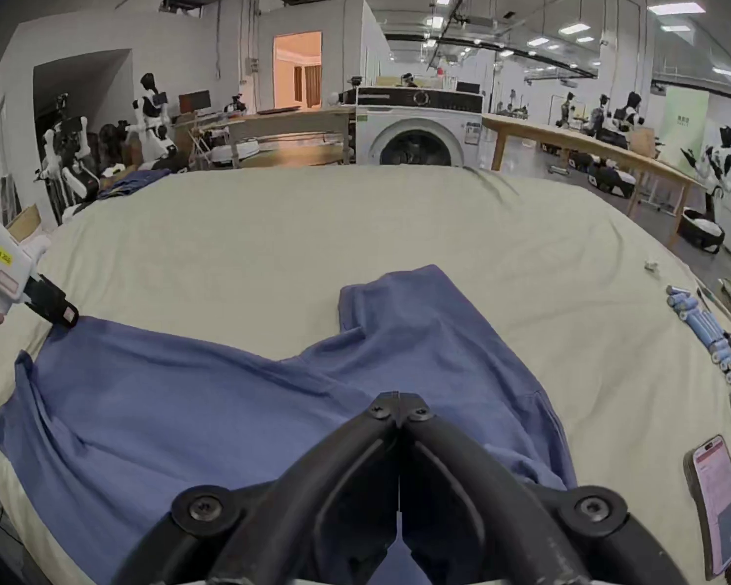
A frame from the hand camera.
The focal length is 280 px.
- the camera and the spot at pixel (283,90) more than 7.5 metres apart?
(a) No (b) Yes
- (a)
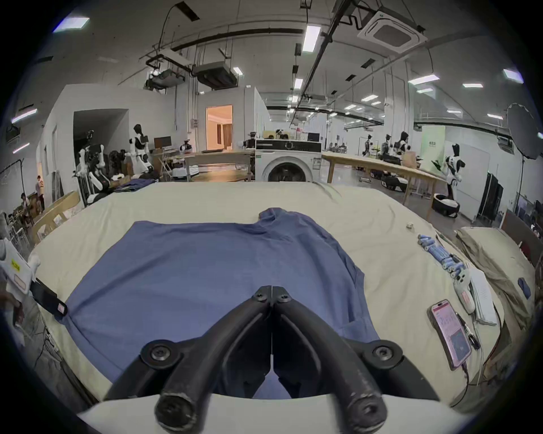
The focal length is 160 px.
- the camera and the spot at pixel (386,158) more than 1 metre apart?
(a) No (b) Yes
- (b)
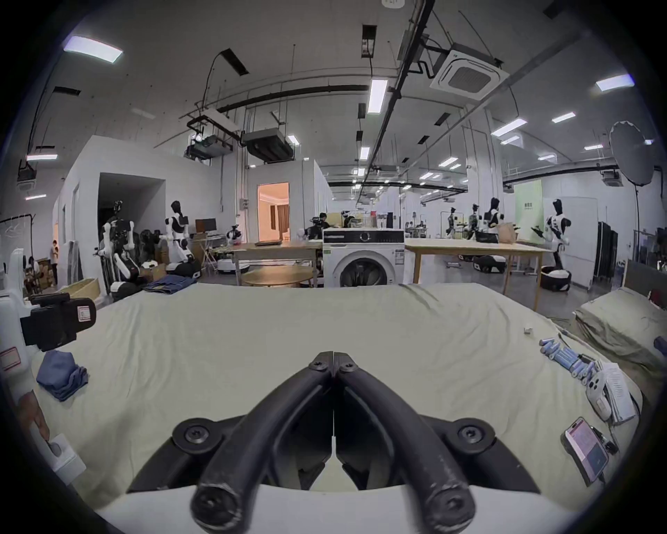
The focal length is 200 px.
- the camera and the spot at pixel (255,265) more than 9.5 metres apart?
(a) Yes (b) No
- (b)
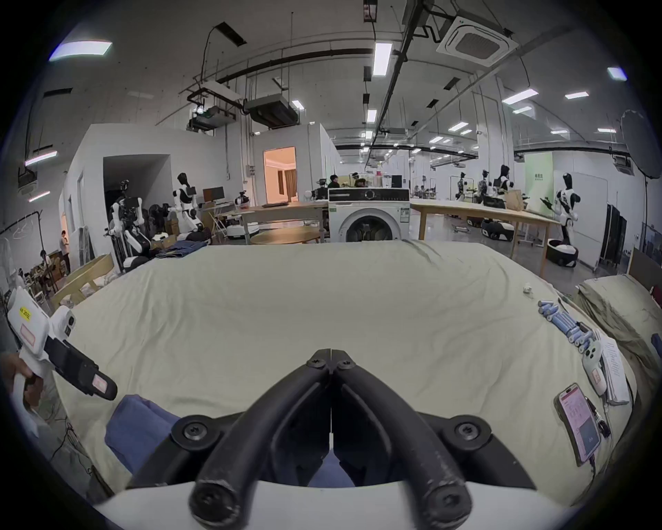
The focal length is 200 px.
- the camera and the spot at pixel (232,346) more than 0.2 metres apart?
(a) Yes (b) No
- (a)
